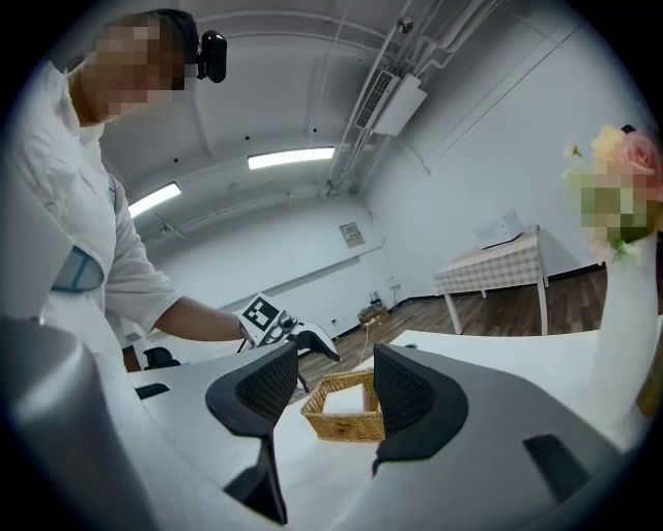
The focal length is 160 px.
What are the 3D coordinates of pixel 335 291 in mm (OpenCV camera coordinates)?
(56, 547, 3165)

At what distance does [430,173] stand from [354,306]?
9.165 feet

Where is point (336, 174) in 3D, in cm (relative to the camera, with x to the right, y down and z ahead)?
(8.1, -194.3, 310.6)

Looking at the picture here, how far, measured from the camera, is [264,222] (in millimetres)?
2987

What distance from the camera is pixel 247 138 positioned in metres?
1.718

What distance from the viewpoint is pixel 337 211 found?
3.518 metres

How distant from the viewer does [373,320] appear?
2.806m

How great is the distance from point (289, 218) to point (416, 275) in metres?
2.894

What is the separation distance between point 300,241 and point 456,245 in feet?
9.105

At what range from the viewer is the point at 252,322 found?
252mm

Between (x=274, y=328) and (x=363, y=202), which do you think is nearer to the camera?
(x=274, y=328)

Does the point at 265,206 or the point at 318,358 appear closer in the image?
the point at 318,358

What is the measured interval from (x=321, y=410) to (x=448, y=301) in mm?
1641

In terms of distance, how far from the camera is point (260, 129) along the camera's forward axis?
168.1 cm

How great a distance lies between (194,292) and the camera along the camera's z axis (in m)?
2.351

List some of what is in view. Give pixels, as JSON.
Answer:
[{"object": "box", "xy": [342, 423]}]

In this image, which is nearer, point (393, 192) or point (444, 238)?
point (444, 238)

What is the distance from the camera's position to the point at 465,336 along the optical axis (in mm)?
381
